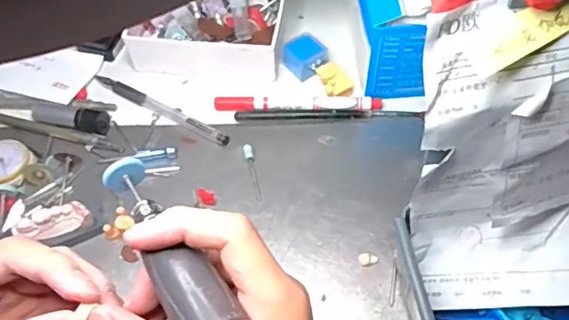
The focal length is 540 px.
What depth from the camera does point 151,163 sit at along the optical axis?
0.42 metres

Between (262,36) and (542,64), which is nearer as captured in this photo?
(542,64)

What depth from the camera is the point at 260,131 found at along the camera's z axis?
17.36 inches

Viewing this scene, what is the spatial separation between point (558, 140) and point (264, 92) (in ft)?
0.80

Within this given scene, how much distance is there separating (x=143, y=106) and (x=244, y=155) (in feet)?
0.34

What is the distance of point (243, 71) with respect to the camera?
453 millimetres

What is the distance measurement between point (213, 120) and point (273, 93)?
5.4cm

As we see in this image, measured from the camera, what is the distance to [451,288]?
0.33 meters

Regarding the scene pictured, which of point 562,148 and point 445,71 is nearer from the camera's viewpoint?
point 445,71

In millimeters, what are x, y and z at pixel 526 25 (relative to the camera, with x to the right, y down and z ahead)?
(112, -62, 245)

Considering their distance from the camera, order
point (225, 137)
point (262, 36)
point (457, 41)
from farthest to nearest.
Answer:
point (262, 36) → point (225, 137) → point (457, 41)

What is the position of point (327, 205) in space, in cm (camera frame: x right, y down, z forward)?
(3.1, 3.4, 39.2)

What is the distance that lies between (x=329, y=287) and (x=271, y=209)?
0.07 m

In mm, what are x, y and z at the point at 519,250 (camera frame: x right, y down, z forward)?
(147, 57, 327)

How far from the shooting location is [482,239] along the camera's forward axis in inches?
13.19

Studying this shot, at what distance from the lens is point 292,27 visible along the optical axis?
504 millimetres

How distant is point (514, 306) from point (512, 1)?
18.3 cm

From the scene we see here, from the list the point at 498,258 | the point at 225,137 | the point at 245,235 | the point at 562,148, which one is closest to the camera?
the point at 245,235

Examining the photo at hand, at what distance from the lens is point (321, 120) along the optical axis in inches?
17.33

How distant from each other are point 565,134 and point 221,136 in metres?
0.25

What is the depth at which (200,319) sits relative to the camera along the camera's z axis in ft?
0.66

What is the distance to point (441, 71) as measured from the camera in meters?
0.25

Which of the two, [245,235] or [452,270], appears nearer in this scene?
[245,235]
